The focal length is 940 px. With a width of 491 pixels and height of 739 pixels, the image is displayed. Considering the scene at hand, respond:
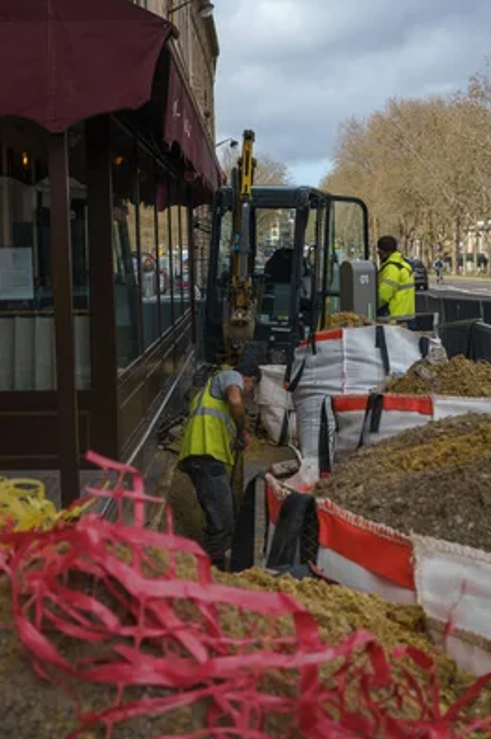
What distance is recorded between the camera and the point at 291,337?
12306mm

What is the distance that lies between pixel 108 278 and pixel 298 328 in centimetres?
598

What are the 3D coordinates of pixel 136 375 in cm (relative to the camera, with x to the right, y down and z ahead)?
(-90, 4, 776)

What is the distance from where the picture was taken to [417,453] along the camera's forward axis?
4021 millimetres

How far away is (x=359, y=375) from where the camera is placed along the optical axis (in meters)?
8.09

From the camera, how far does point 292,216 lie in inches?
495

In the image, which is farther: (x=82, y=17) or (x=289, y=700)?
(x=82, y=17)

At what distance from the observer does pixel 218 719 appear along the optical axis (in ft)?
5.70

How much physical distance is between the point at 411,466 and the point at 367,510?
0.59 m

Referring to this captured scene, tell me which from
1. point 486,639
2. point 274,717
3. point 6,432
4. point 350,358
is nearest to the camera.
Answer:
point 274,717

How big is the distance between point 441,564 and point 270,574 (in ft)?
1.60

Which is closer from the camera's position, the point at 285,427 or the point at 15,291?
the point at 15,291

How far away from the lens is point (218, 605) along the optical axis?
6.47ft

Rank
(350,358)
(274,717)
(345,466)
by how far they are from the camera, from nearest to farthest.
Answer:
(274,717)
(345,466)
(350,358)

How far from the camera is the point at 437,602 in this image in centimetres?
273

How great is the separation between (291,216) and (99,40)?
7.91 metres

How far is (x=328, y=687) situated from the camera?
188 centimetres

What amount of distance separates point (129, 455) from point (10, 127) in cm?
256

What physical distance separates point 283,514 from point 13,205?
13.8 ft

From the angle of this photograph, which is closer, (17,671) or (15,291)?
(17,671)

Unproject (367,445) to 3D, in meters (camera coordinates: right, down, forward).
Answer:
(0.63, 0.39, 4.95)

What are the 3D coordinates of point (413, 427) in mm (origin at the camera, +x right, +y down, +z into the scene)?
(892, 302, 5052)

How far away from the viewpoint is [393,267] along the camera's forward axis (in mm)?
11136
